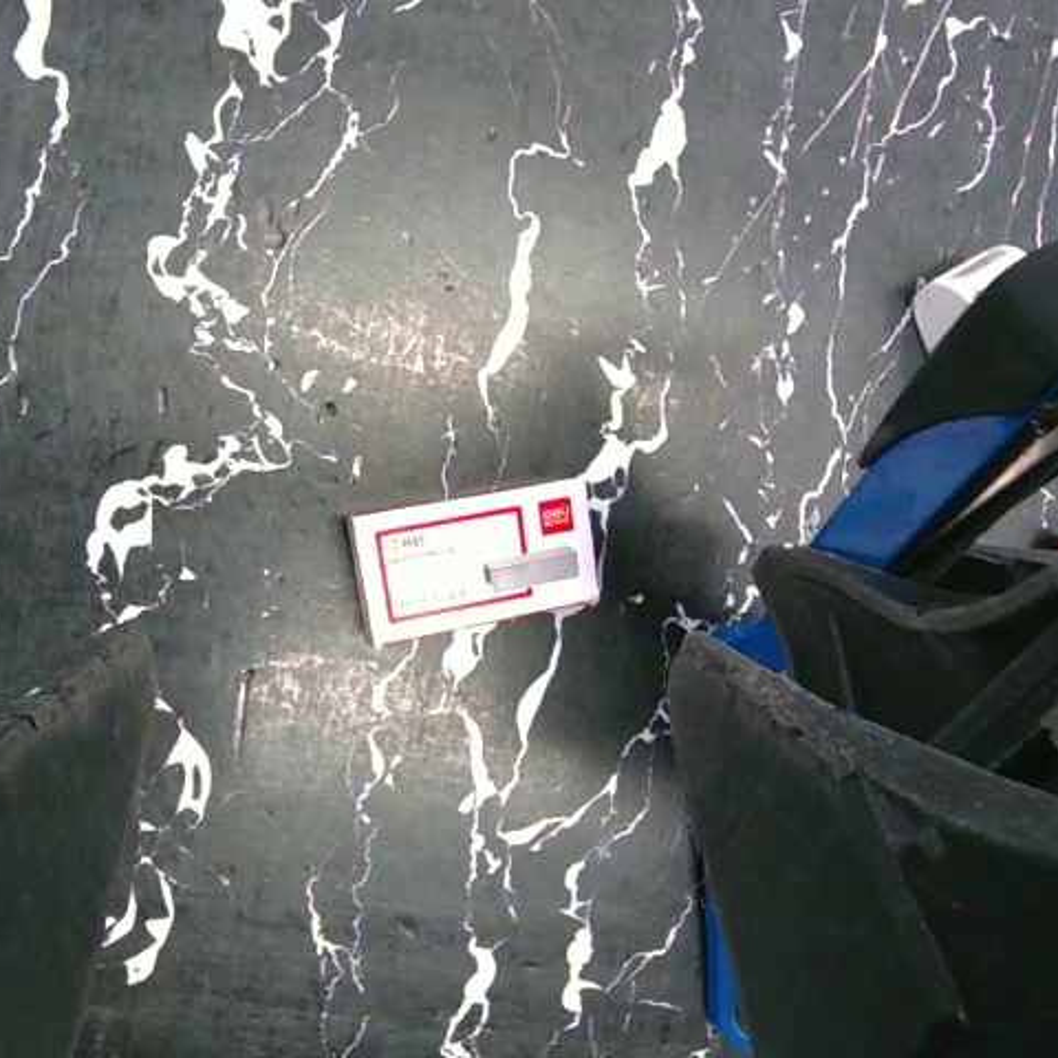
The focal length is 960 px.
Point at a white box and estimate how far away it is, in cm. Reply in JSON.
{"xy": [477, 560], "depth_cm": 27.1}
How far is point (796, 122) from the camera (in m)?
0.292
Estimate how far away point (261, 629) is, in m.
0.276
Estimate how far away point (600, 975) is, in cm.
31.3
